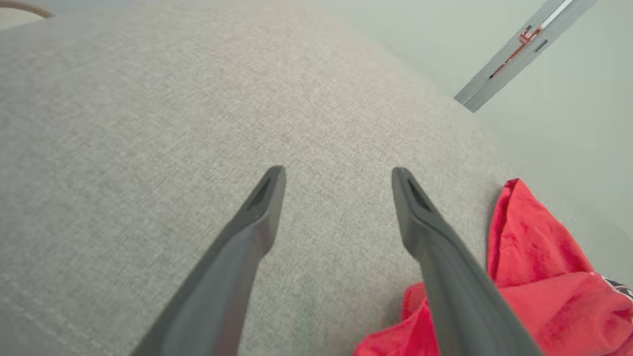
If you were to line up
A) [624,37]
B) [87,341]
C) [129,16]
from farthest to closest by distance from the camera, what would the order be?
[624,37]
[129,16]
[87,341]

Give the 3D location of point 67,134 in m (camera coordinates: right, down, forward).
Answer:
(-0.137, -0.024, 0.148)

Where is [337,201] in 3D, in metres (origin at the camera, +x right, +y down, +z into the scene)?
(0.015, 0.016, 0.189)

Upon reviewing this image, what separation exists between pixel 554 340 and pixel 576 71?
2.352ft

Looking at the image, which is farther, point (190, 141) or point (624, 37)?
point (624, 37)

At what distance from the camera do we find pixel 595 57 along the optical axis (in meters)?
0.538

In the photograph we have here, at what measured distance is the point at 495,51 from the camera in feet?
2.012

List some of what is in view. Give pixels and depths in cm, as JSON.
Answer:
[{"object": "garment", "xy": [539, 298], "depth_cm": 17.6}]

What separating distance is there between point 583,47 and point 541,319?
0.710 meters

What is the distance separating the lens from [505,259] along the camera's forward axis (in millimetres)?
212

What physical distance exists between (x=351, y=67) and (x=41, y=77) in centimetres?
26.9

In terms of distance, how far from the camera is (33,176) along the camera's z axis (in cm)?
13.3

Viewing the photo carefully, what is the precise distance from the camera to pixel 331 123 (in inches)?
9.11

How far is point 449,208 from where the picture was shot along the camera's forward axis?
0.228 m

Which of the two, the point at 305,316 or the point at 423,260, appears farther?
the point at 305,316

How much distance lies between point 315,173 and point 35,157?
15.6 cm

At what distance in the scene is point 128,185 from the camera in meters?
0.147

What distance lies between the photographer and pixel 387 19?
664 mm
